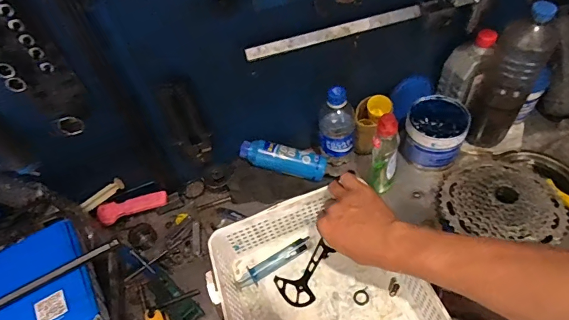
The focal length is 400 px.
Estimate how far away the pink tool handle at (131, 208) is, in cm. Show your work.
Endpoints: (97, 217), (167, 199)
Real size ≈ 12.9 cm
Size in pixels = √((167 - 97)² + (217 - 199)²) = 72 px
Depth = focal length · real size / size in pixels = 400 · 12.9 / 72 = 71.7 cm
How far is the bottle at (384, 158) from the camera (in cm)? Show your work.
Endpoints: (390, 112), (380, 194)
Real size ≈ 13.6 cm
Size in pixels = √((390 - 380)² + (194 - 112)²) = 83 px
Depth = focal length · real size / size in pixels = 400 · 13.6 / 83 = 65.5 cm
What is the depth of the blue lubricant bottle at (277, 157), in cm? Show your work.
Endpoints: (239, 148), (326, 169)
Real size ≈ 15.8 cm
Size in pixels = √((326 - 239)² + (169 - 148)²) = 89 px
Depth = focal length · real size / size in pixels = 400 · 15.8 / 89 = 71.0 cm
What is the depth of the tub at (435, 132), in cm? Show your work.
Endpoints: (435, 94), (435, 169)
Real size ≈ 13.3 cm
Size in pixels = 169 - 94 = 75 px
Depth = focal length · real size / size in pixels = 400 · 13.3 / 75 = 70.9 cm
